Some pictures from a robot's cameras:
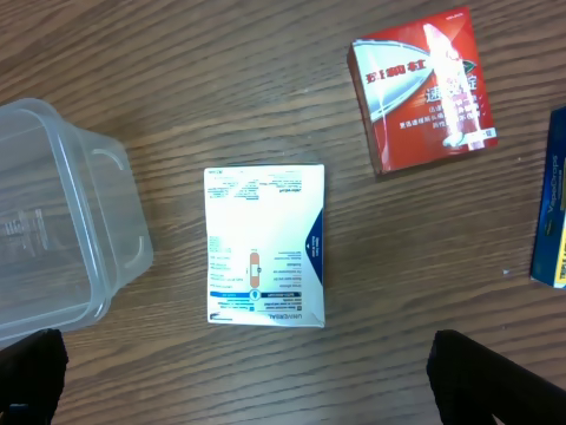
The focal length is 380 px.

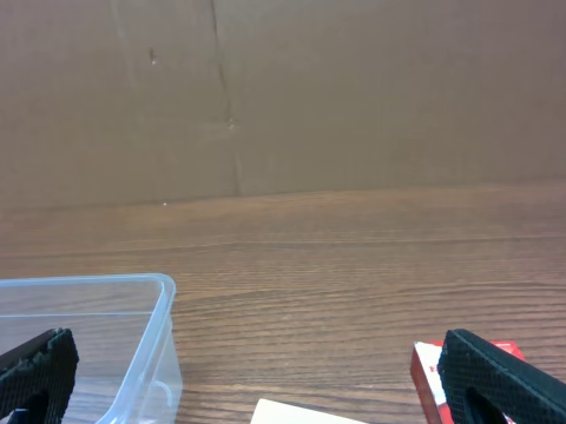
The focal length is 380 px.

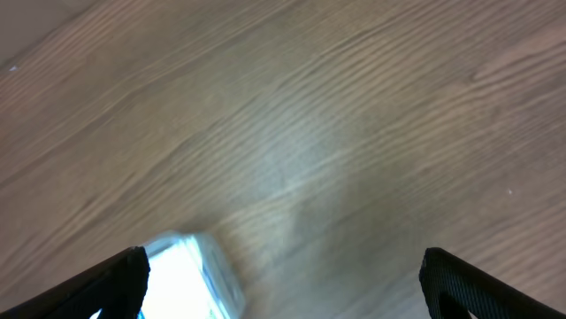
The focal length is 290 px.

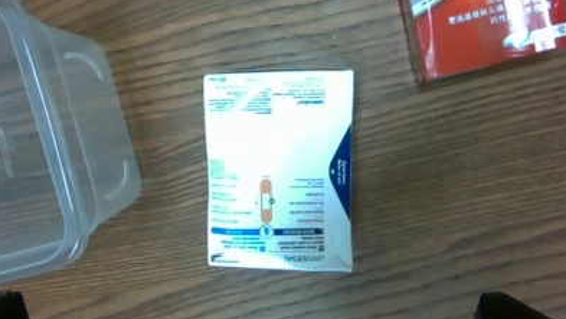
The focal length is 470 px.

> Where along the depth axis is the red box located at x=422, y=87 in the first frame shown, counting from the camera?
24.8 cm
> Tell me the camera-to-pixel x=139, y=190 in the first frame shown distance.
29.9 cm
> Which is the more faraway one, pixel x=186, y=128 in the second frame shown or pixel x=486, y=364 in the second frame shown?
pixel x=186, y=128 in the second frame shown
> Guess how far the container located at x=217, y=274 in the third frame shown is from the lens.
36.9 cm
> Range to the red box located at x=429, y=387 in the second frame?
26.5 cm
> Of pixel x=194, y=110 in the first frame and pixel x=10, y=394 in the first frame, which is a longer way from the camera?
pixel x=194, y=110 in the first frame
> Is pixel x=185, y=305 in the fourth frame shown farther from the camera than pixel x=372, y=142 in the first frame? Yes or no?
yes
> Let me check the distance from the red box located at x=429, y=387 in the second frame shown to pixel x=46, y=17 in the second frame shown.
64.2 cm
